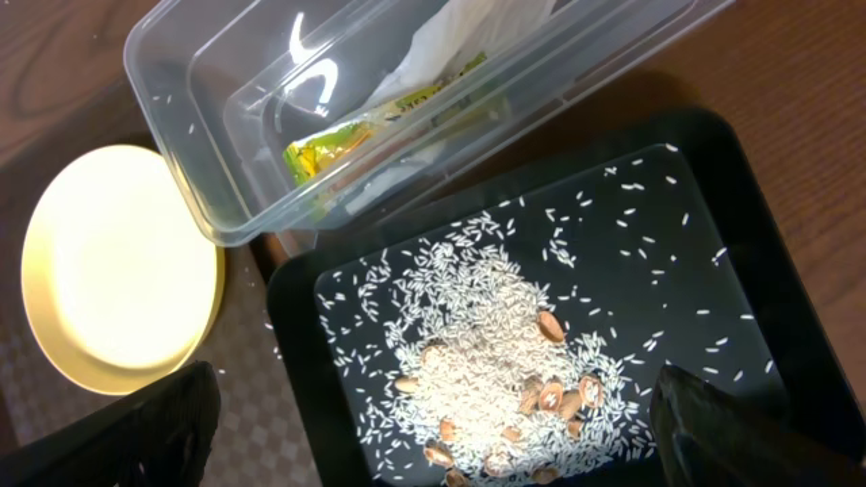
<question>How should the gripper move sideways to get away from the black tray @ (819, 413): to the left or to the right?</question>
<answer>left</answer>
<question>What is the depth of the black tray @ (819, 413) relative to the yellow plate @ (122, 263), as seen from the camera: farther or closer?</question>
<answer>closer</answer>
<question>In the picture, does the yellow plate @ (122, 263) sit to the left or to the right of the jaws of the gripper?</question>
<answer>left</answer>
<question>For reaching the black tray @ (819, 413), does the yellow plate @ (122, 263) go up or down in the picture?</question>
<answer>down</answer>
